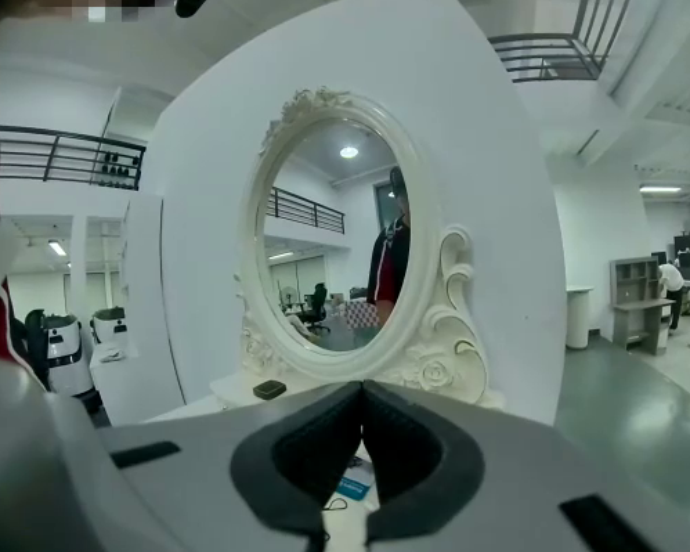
The spot at [418, 220] — depth?
12.7 inches
How far away from the viewer does the spot at [277, 346] sit?
20.3 inches
Checking: how far is the spot at [183, 401] from my camera right now?
50.5 inches
Is the spot at [339, 94] set back farther from the camera than the spot at [490, 392]? Return a boolean.
True
I wonder if the spot at [302, 121] is further away from the camera than the spot at [372, 129]. Return a boolean.
True
From the spot at [490, 392], how far is the spot at [339, 94]?
26.0 inches
